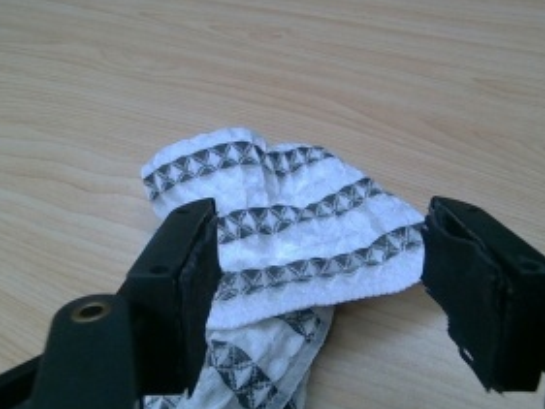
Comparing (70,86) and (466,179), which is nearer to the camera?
(466,179)

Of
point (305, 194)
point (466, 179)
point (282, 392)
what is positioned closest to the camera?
point (282, 392)

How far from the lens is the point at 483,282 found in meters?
0.075

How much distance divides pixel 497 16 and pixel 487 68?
0.251ft

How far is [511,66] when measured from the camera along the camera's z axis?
0.297 metres

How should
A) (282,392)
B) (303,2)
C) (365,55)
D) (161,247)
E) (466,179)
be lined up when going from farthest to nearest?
(303,2) → (365,55) → (466,179) → (282,392) → (161,247)

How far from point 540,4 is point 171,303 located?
409 mm

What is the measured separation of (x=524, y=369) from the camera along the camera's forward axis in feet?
0.232

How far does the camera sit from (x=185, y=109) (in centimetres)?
29.6

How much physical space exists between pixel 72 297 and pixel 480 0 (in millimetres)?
385

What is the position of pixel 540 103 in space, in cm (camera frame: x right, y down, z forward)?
(17.7, -6.7, 27.1)

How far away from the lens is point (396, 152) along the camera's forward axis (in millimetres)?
254

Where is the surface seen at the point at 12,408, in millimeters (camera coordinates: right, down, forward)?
(-39, 31, 65)

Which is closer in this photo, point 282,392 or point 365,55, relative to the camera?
point 282,392

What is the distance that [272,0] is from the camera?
0.382 metres

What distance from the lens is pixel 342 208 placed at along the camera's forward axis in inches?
8.20

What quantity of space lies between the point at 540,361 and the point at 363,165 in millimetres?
187

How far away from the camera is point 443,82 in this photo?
0.292 metres

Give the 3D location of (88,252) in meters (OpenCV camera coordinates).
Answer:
(-0.099, 0.026, 0.230)

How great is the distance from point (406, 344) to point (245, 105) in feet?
0.615

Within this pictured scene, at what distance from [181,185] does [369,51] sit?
198 millimetres

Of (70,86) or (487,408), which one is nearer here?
(487,408)

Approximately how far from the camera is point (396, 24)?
1.120 feet
